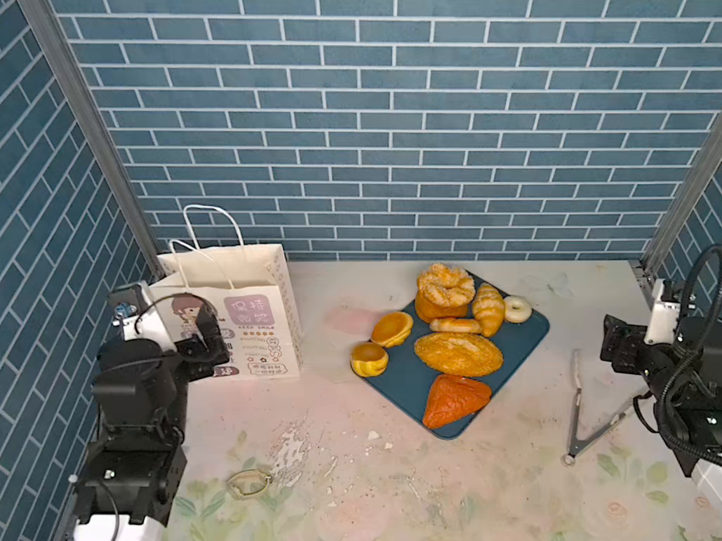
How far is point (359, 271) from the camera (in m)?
1.233
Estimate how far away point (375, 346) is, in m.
1.058
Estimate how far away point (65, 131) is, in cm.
94.0
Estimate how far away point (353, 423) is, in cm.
98.1
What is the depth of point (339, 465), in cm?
92.3
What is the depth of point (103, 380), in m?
0.484
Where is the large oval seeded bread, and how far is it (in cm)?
(437, 353), 101.9 cm
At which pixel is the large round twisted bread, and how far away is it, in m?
(438, 283), 1.120 m
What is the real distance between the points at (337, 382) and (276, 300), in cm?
25.9
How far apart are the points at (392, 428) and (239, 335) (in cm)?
33.1
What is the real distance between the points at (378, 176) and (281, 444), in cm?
57.9
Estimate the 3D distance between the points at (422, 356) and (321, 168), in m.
0.452
